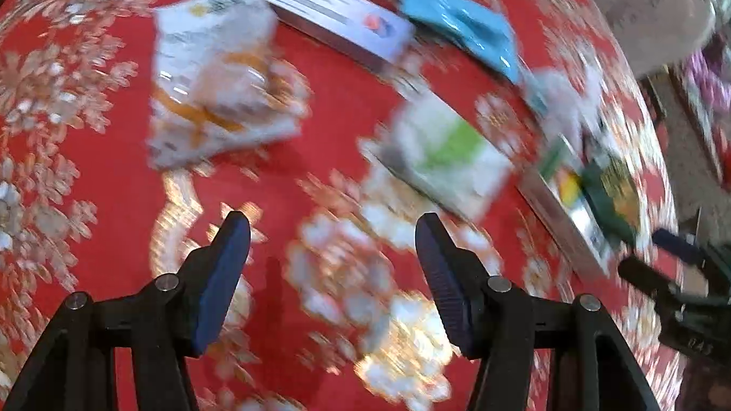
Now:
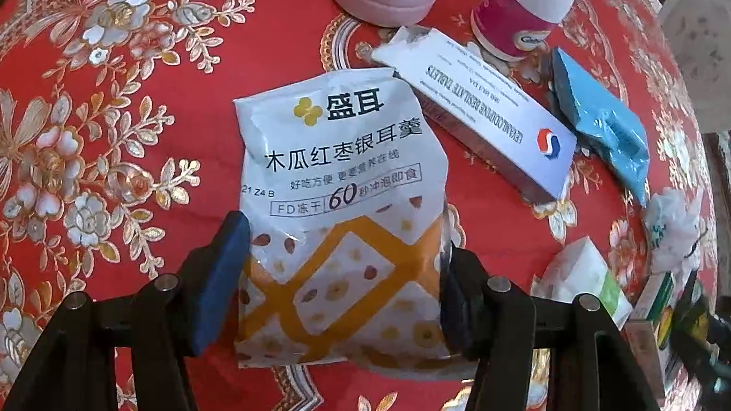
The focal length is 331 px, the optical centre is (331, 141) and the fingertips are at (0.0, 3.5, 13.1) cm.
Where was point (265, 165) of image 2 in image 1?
[170, 40]
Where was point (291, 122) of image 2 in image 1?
[186, 16]
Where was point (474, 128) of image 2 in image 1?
[309, 19]
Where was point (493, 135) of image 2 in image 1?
[326, 22]
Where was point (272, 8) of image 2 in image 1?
out of view
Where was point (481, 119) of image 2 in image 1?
[316, 13]
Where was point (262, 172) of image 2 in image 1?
[168, 45]
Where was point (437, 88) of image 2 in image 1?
out of view
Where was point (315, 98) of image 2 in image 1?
[201, 2]
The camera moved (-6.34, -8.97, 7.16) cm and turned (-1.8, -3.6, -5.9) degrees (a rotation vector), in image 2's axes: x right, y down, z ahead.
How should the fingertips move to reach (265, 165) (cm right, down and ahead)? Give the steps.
Match in image 1: (170, 40)
Lens distortion: too large to triangulate
Estimated depth ~ 13.8 cm
Right of the camera = (x - centre x) * depth / focal length = (265 - 331) * 13.8 / 331 = -2.8 cm
Down from the camera = (y - centre y) * depth / focal length = (165 - 141) * 13.8 / 331 = 1.0 cm
Offset = (right, down, depth) - fingertips = (-2.8, 1.0, 13.8) - (0.0, 3.5, 13.1) = (-2.8, -2.5, 0.7) cm
Would closing now pinch that exact spot? no
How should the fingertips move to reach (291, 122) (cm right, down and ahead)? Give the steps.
Match in image 1: (186, 16)
Lens distortion: too large to triangulate
Estimated depth ~ 14.2 cm
Right of the camera = (x - centre x) * depth / focal length = (291 - 331) * 14.2 / 331 = -1.7 cm
Down from the camera = (y - centre y) * depth / focal length = (122 - 141) * 14.2 / 331 = -0.8 cm
Offset = (right, down, depth) - fingertips = (-1.7, -0.8, 14.2) - (0.0, 3.5, 13.1) = (-1.7, -4.3, 1.1) cm
Would closing now pinch that exact spot? no
